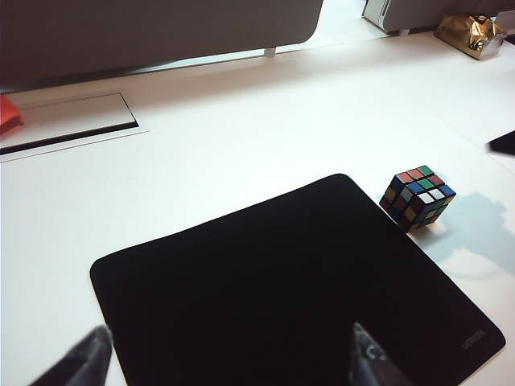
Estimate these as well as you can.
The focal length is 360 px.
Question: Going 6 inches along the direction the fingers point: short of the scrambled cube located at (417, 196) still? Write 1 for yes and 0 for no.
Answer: 1

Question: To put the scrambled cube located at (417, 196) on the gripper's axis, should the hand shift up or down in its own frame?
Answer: Down.

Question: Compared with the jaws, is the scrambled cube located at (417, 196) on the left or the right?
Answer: Right.

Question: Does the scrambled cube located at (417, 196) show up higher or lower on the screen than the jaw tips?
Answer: Higher.

